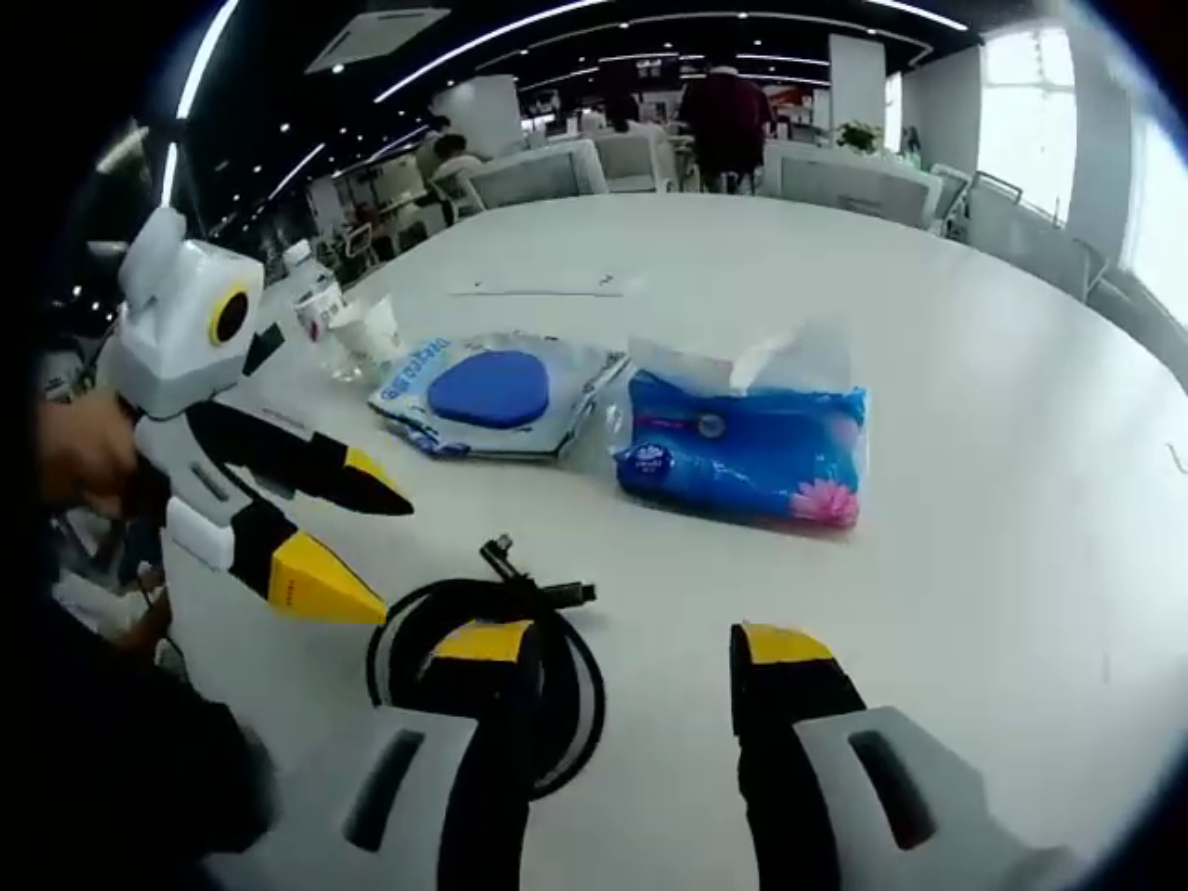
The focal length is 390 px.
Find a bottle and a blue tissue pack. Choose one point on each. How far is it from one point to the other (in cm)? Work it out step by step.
Bottle: pixel (320, 301), depth ≈ 30.5 cm
Blue tissue pack: pixel (765, 453), depth ≈ 19.9 cm
Difference across the image ≈ 43.4 cm
Depth difference = 30.5 − 19.9 = 10.6 cm
Straight-line distance = √(difference across the image² + depth difference²) = √(43.4² + 10.6²) = 44.7 cm
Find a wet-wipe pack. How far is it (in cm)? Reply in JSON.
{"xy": [505, 394], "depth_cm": 28.5}
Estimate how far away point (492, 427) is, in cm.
26.9
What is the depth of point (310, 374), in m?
0.424
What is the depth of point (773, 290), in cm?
38.4
